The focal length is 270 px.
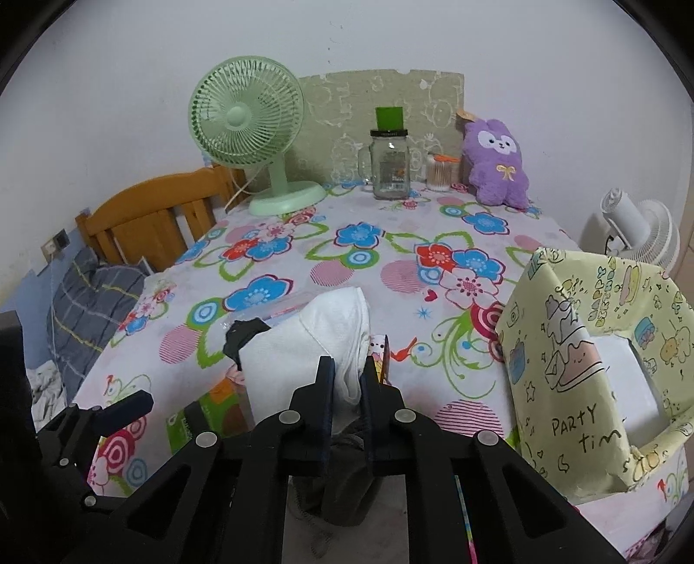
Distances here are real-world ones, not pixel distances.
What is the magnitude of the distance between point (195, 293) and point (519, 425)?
383mm

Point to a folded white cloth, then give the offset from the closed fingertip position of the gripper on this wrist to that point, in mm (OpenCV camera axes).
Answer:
(316,342), offset (-14, -16, -7)

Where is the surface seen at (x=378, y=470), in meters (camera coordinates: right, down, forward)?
(0.010, 0.049, 0.064)

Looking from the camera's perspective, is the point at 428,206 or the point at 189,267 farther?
the point at 428,206

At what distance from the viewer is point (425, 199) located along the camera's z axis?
0.486 metres

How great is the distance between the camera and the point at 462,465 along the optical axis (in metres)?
0.062

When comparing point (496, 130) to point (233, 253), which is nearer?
point (233, 253)

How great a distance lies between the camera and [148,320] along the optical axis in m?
0.288

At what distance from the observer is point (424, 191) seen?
20.89 inches

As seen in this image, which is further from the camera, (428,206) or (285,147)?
(428,206)

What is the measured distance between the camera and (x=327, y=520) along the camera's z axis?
0.108 meters

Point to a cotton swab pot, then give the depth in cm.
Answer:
(438, 174), 49.8 cm

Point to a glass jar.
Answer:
(389, 162)

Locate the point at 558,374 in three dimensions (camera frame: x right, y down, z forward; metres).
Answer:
(0.113, 0.040, 0.103)

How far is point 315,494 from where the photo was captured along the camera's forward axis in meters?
0.107

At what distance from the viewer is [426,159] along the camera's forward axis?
0.550 m

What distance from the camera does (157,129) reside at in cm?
52.5

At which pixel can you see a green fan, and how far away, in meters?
(252, 129), 0.353 meters

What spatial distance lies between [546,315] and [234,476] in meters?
0.169

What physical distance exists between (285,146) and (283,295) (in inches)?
11.22

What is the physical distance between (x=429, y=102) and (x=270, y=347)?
24.07 inches

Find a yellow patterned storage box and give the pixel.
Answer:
(594, 363)

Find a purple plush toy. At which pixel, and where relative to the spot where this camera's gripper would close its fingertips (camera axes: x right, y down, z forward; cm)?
(496,162), offset (29.7, -30.2, 28.6)
